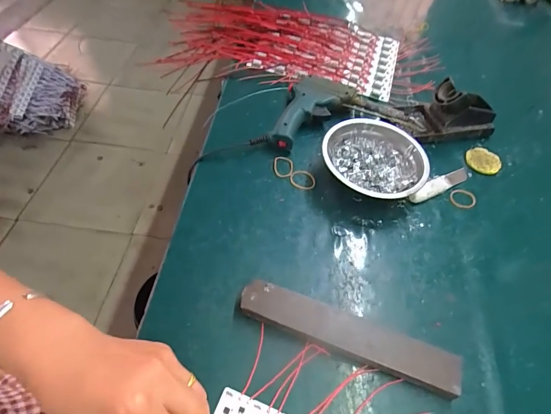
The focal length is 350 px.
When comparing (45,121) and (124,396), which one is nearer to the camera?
(124,396)

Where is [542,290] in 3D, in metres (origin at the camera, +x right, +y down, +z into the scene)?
(0.284, 0.089, 0.374)

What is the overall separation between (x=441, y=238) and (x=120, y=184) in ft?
4.332

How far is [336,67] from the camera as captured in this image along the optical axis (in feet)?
1.887

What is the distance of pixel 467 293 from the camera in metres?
0.364

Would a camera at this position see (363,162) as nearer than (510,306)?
No

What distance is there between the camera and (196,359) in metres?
0.313

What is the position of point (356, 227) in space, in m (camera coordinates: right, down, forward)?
(0.093, 0.023, 0.402)

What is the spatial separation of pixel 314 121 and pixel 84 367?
0.389m

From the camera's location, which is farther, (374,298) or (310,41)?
(310,41)

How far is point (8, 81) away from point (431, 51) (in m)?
1.653

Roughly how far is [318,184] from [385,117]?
0.491ft

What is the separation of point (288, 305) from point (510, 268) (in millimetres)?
256

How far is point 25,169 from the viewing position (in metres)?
1.442

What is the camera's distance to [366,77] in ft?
1.878

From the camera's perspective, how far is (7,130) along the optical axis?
1555mm

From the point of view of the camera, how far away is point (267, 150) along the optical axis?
1.528 feet

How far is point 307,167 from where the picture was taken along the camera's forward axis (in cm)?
45.7

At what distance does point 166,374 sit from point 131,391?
28mm

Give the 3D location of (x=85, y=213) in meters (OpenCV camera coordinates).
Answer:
(-0.720, 0.026, 1.329)

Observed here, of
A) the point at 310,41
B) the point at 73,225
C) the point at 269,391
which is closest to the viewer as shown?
the point at 269,391

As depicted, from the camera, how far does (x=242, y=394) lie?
0.292 meters

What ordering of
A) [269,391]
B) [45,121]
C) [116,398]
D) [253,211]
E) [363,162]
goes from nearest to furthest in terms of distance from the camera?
[116,398] < [269,391] < [253,211] < [363,162] < [45,121]
